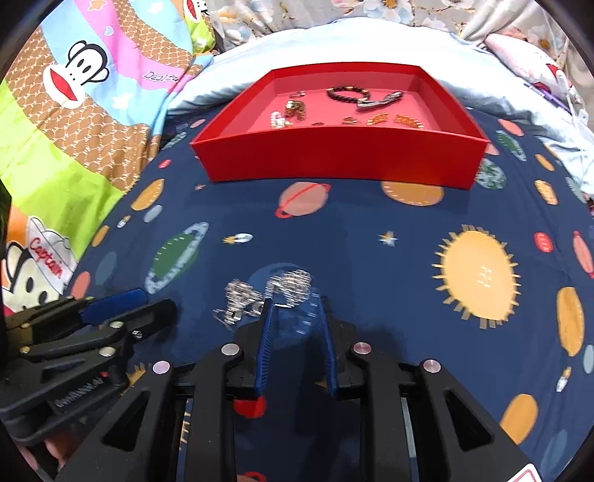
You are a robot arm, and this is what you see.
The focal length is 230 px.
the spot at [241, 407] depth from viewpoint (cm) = 10.4
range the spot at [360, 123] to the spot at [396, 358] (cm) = 23.7
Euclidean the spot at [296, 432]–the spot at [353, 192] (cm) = 16.3
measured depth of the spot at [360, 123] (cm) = 22.7
